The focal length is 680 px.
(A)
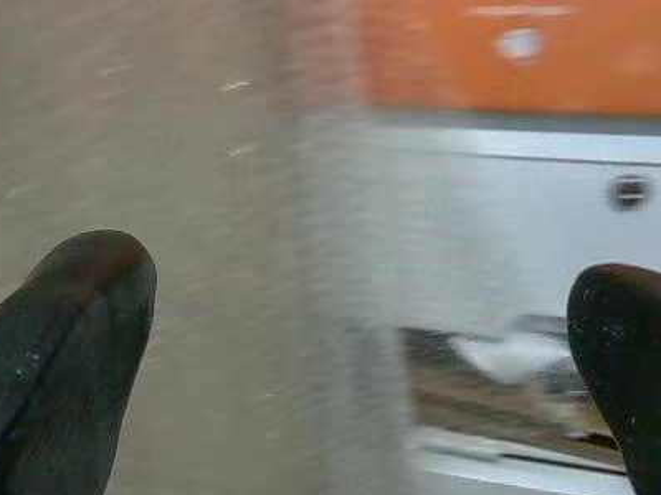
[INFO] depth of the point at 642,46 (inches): 13.8
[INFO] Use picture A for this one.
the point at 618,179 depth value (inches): 15.7
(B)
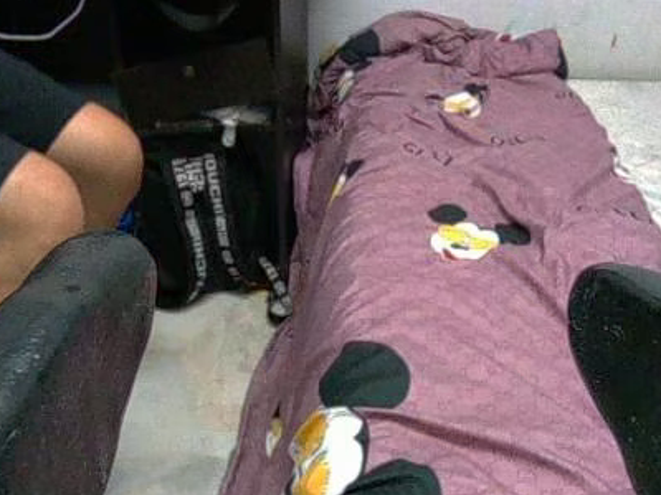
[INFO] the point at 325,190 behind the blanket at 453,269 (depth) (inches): 17.3
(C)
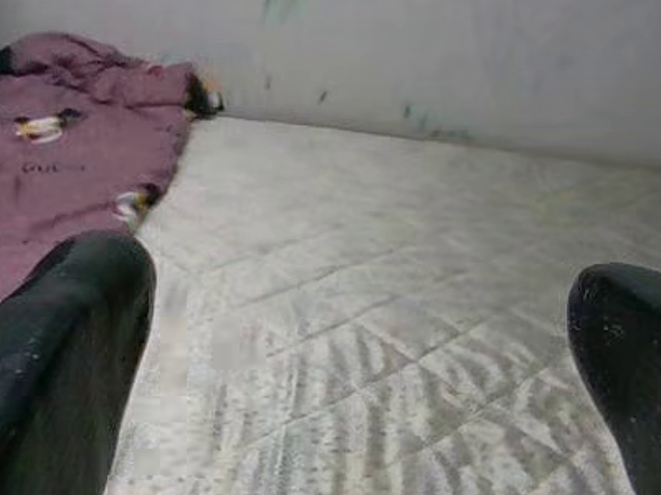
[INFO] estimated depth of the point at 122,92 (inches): 50.7
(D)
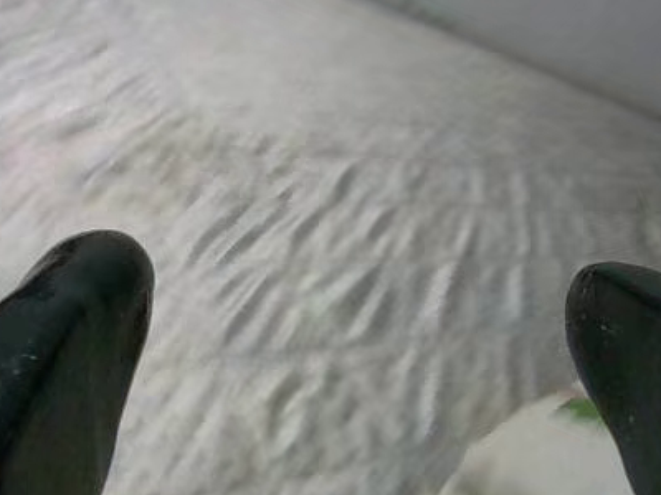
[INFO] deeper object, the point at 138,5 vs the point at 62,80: point at 138,5
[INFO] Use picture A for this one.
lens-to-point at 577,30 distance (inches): 13.9
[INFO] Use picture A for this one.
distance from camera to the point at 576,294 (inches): 3.9
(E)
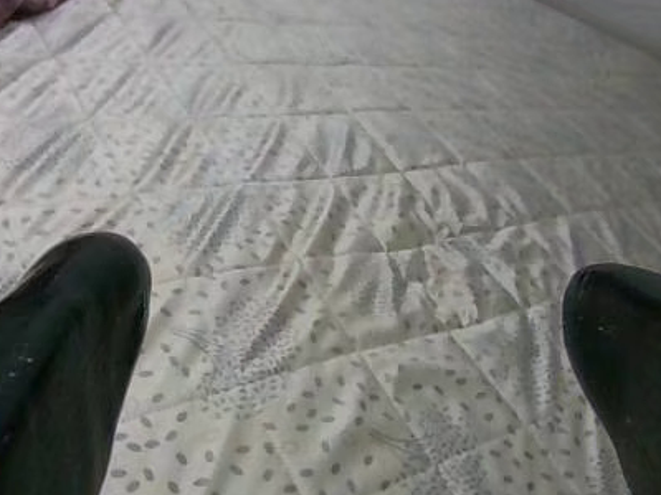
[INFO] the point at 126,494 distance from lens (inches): 14.3
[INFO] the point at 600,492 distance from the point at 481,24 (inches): 31.8
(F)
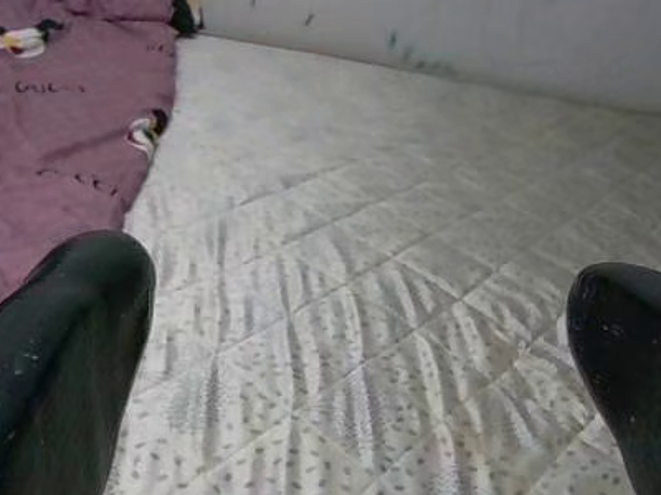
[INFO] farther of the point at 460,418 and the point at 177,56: point at 177,56
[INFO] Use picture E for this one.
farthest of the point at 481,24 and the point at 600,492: point at 481,24
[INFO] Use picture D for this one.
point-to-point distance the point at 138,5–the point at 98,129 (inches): 15.8
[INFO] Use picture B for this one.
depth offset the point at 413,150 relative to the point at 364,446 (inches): 18.9
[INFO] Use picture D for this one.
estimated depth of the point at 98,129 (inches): 26.6
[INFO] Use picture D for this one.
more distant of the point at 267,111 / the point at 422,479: point at 267,111
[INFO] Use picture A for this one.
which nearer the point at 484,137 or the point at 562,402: point at 484,137
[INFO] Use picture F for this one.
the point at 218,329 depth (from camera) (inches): 25.3
